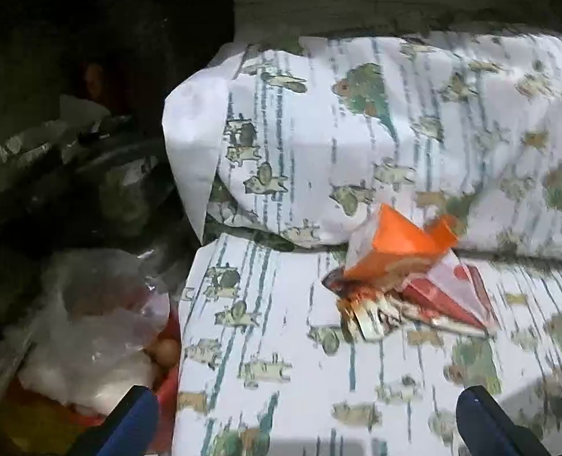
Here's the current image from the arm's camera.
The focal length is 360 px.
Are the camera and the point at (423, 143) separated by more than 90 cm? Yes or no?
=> no
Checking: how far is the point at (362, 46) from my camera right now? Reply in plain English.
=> From where the picture was taken, the point at (362, 46) is about 40.1 cm away.
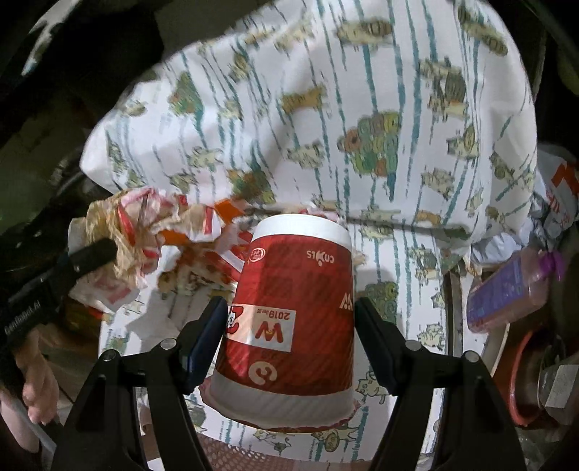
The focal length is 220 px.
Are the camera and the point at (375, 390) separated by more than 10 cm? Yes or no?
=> yes
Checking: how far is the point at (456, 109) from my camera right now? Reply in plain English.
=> From where the picture was taken, the point at (456, 109) is about 13.1 cm away.
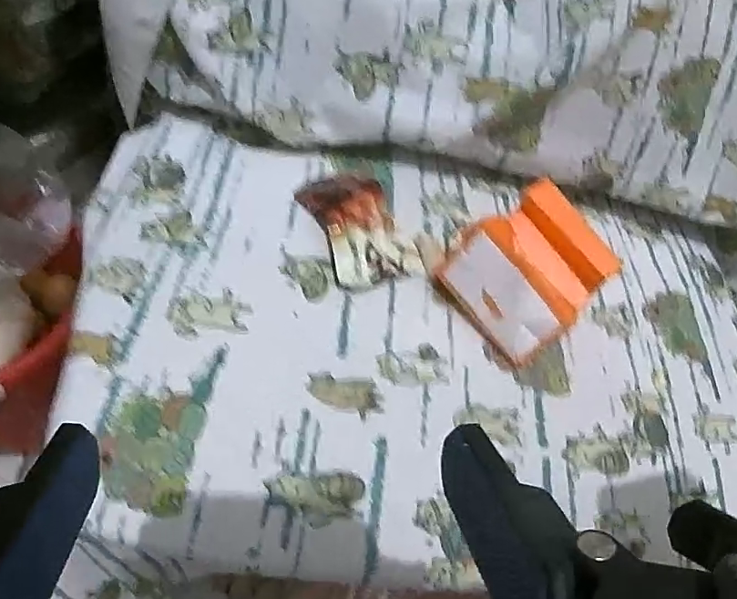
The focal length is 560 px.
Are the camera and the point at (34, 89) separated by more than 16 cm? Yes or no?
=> yes
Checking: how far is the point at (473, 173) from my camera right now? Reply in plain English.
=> From where the picture was taken, the point at (473, 173) is about 49.8 cm away.
